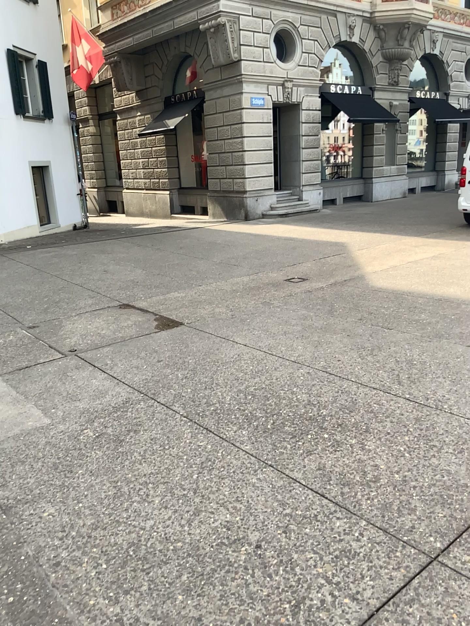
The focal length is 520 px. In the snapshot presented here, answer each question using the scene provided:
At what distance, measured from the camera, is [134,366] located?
4.01 meters

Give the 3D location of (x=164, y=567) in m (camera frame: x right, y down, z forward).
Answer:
(-0.26, 0.99, 1.97)

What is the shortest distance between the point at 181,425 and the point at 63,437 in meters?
0.67

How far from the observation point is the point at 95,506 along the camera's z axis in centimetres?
236

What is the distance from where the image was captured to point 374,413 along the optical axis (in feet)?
9.97

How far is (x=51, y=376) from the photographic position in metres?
3.91

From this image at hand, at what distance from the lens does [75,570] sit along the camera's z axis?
1994mm

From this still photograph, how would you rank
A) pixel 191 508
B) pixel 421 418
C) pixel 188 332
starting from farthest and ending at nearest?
pixel 188 332, pixel 421 418, pixel 191 508

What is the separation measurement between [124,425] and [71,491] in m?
0.65

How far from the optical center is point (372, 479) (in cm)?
242

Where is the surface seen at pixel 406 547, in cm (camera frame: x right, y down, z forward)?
(66, 92, 199)

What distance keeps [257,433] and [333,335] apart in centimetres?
172

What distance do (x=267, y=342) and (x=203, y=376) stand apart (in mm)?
807

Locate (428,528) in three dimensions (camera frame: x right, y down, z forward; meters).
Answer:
(0.78, 0.89, 2.08)

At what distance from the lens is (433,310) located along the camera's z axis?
489 centimetres

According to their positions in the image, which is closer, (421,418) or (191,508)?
(191,508)

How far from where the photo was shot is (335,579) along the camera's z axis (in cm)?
187

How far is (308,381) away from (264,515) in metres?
1.43

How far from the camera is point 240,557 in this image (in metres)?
2.00

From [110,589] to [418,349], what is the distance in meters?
2.88

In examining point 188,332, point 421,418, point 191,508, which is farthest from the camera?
point 188,332
